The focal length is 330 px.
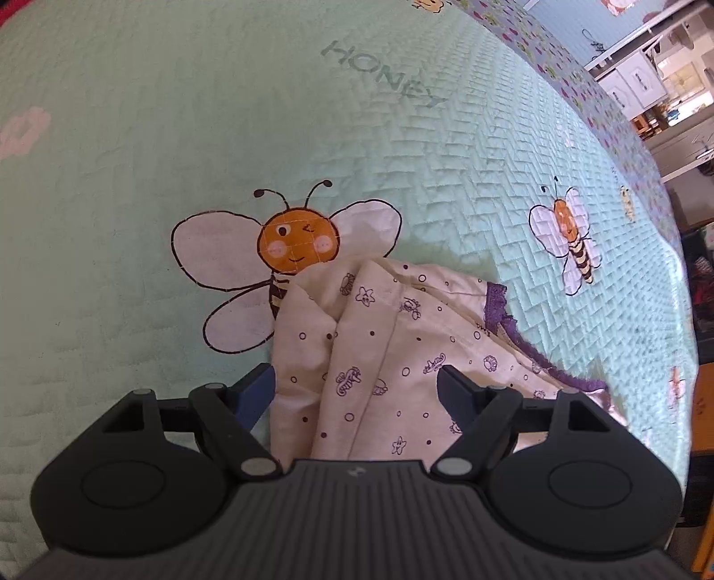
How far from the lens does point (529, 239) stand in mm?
295

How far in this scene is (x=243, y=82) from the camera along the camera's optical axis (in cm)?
20.3

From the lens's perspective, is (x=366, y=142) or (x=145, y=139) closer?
(x=145, y=139)

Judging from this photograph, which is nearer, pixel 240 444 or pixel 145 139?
pixel 240 444

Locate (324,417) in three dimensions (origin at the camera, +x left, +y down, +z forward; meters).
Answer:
(0.019, 0.066, 0.165)

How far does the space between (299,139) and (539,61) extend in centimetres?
69.4

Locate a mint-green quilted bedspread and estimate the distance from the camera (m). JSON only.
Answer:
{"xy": [222, 110], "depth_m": 0.191}

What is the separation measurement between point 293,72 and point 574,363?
382mm

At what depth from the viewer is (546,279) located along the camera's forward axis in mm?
294

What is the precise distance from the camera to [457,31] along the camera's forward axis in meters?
0.38

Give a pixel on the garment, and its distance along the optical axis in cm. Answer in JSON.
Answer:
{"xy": [393, 356], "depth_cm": 19.8}

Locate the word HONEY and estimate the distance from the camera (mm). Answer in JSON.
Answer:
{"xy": [383, 76], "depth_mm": 268}

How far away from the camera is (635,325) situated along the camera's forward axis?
399 mm

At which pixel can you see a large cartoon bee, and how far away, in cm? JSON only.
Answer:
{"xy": [293, 241], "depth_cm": 19.4}

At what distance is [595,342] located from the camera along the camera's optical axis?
1.057 feet

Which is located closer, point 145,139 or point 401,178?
point 145,139

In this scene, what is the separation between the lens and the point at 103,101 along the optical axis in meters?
0.15

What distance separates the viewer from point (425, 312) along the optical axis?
0.21m

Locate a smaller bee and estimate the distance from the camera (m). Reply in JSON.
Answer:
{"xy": [568, 231], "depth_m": 0.346}

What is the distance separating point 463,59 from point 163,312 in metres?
0.45

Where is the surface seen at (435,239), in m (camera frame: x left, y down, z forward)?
(-0.055, -0.038, 0.240)

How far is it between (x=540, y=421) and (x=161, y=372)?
0.17 metres
